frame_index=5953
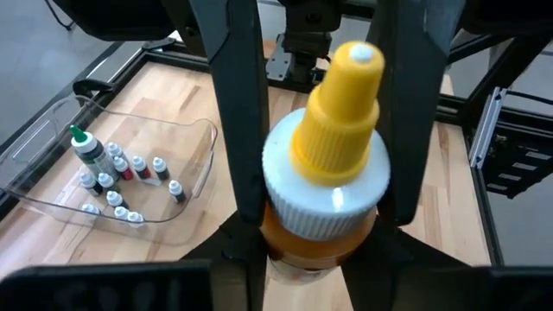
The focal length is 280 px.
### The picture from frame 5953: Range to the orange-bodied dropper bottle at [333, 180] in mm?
Close to 50 millimetres.

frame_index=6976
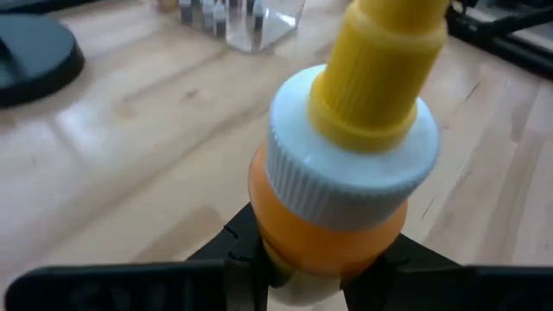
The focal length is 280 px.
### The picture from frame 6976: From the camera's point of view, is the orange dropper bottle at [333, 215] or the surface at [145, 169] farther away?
The surface at [145, 169] is the more distant one.

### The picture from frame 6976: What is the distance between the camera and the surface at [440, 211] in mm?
About 292 millimetres from the camera.

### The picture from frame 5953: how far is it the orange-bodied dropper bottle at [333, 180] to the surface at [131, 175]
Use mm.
The distance is about 485 millimetres.

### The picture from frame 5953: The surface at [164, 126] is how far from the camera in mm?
Estimated at 540 millimetres.

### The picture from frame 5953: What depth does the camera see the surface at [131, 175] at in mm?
462 millimetres from the camera.

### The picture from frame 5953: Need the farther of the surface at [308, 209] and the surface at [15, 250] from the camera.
The surface at [15, 250], I'd say.

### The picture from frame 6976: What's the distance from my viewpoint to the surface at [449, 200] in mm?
Roughly 301 millimetres.

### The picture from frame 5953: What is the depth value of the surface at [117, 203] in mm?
403 millimetres from the camera.

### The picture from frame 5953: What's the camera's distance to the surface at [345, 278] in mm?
The surface at [345, 278] sits about 84 millimetres away.

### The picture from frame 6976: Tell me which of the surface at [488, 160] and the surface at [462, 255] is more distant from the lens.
The surface at [488, 160], by depth.

